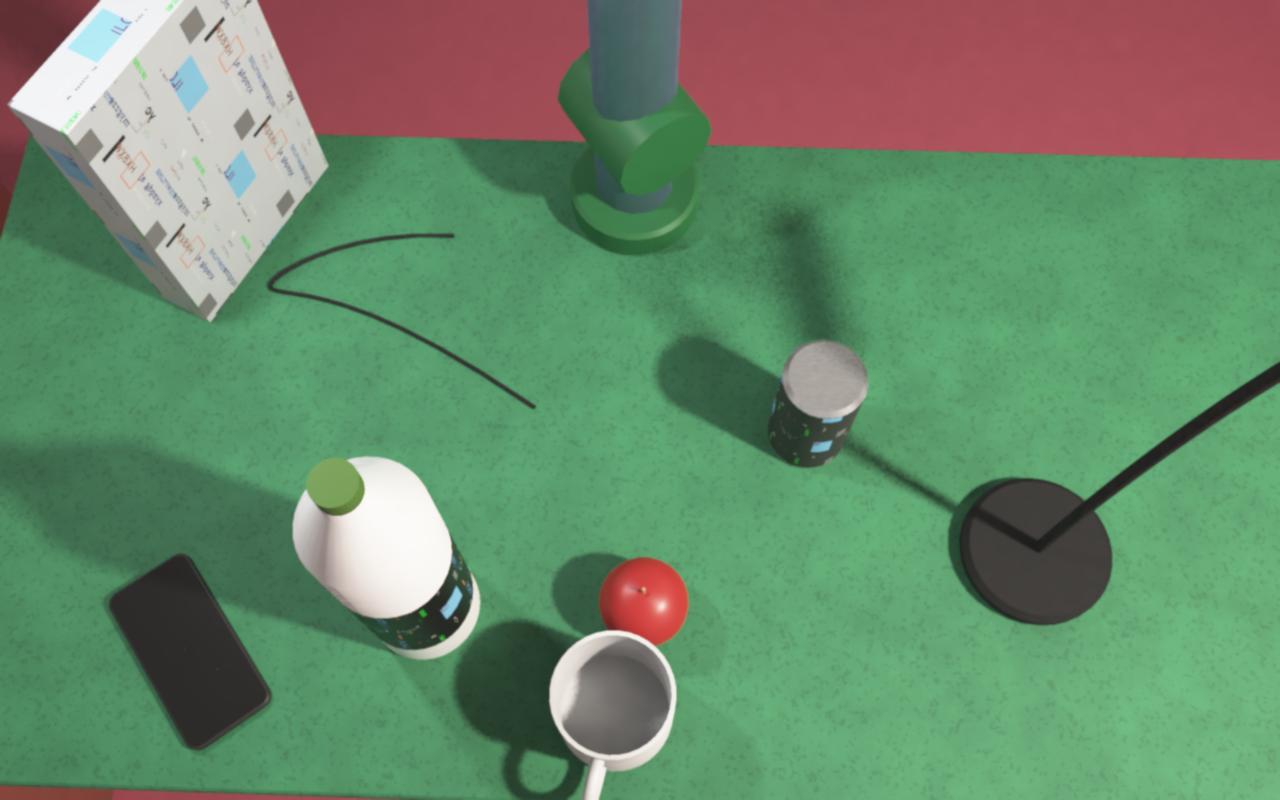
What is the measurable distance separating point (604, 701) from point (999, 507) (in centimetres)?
35.9

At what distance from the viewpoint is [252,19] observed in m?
0.912

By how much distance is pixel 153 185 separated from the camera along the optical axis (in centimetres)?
89.4

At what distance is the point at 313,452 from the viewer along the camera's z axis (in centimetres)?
100.3

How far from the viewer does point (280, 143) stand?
1024 millimetres

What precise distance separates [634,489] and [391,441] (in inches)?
8.39

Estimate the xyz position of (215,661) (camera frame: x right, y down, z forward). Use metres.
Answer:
(-0.335, 0.207, 0.927)

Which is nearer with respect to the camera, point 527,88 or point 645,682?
point 645,682

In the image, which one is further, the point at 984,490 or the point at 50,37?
the point at 50,37

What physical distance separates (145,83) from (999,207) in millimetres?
737

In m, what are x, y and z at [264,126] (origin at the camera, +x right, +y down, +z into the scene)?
(-0.317, -0.231, 0.991)

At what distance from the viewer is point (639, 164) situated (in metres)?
0.945

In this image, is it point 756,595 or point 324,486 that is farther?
point 756,595

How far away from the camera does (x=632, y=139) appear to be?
0.924 metres

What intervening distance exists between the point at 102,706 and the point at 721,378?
1.864 feet

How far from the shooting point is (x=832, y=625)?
94.6cm

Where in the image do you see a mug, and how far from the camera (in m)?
(612,703), 0.919 m

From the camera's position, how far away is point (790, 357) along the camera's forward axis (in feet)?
2.971

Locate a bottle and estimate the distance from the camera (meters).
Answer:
[386, 555], 0.710 meters
